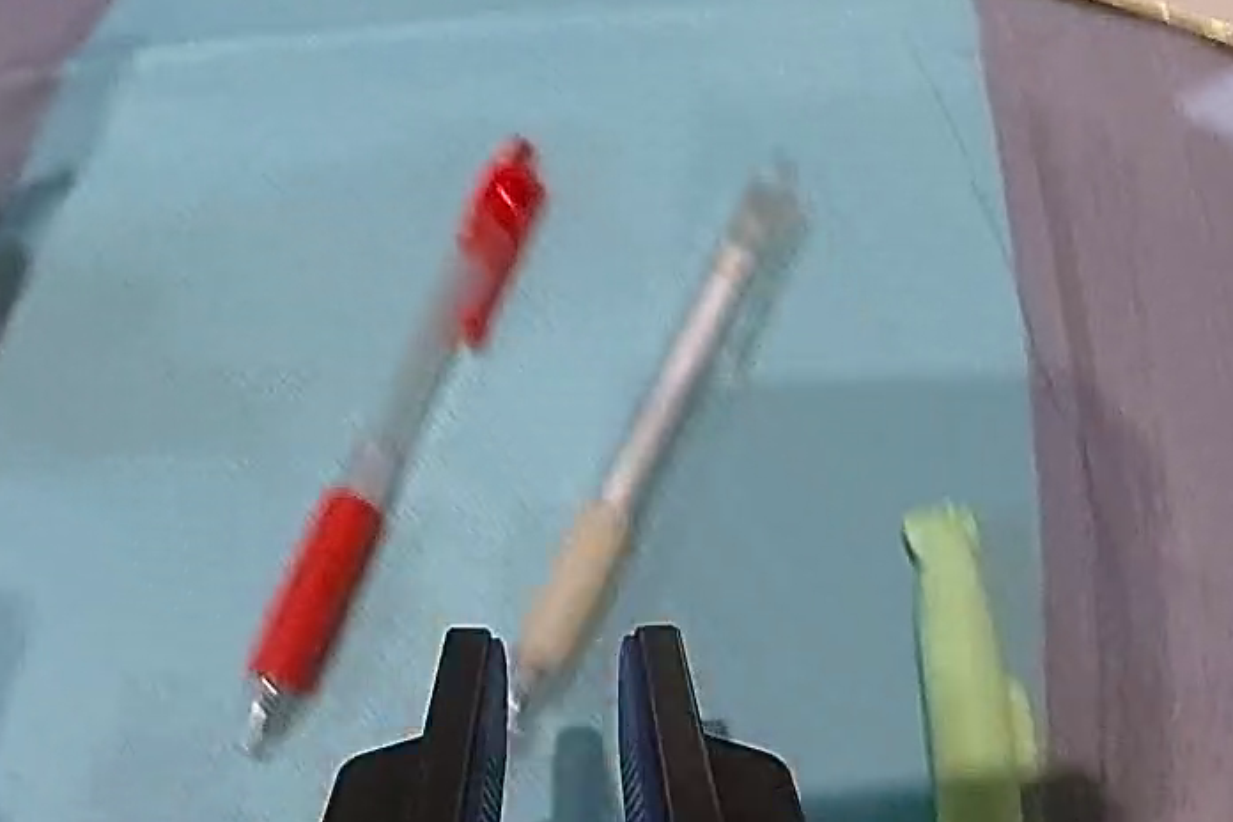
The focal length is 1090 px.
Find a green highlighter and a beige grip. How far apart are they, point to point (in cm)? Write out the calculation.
Green highlighter: pixel (982, 730), depth ~ 15.4 cm
Beige grip: pixel (597, 530), depth ~ 18.7 cm
Difference in the image plane ~ 6.5 cm
Depth difference = 18.7 - 15.4 = 3.3 cm
Total distance = sqrt(difference in the image plane**2 + depth difference**2) = sqrt(6.5**2 + 3.3**2) = 7.3 cm
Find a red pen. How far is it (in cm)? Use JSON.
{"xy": [509, 195], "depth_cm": 23.2}
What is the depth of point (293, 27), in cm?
28.6
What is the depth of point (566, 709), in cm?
17.7
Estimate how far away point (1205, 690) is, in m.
0.16
